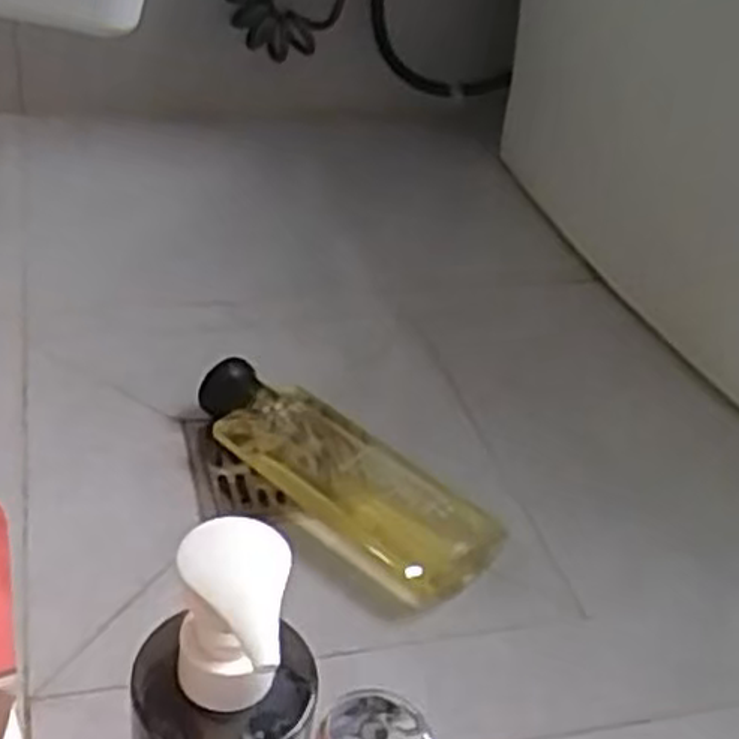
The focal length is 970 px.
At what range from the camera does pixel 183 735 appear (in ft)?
1.005

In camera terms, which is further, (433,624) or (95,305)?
(95,305)

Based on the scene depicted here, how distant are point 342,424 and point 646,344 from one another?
293 mm

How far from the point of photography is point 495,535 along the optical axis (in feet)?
1.835

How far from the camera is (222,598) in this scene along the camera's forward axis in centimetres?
27.3

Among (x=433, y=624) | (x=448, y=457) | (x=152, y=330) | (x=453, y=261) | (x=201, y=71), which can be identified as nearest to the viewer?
(x=433, y=624)

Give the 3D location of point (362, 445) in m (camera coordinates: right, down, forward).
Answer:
(-0.005, 0.047, 0.596)

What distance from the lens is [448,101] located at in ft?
3.249

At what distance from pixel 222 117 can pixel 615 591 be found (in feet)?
2.041

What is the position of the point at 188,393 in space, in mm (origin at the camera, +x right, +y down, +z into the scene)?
(-125, 17, 667)

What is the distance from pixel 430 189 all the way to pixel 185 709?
670 mm

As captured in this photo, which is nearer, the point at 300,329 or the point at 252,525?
the point at 252,525

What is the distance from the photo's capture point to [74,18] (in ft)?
2.734

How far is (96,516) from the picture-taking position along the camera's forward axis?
584 mm

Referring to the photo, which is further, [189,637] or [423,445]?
[423,445]

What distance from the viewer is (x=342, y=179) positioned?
2.937 feet

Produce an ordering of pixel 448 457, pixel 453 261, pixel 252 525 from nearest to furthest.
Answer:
1. pixel 252 525
2. pixel 448 457
3. pixel 453 261

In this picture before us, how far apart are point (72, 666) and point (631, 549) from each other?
0.339 m

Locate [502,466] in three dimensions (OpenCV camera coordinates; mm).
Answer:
(87, 64, 646)

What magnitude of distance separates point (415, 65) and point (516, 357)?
0.378 meters

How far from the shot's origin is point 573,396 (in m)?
0.722

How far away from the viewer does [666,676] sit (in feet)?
1.741

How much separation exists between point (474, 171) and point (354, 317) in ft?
0.866
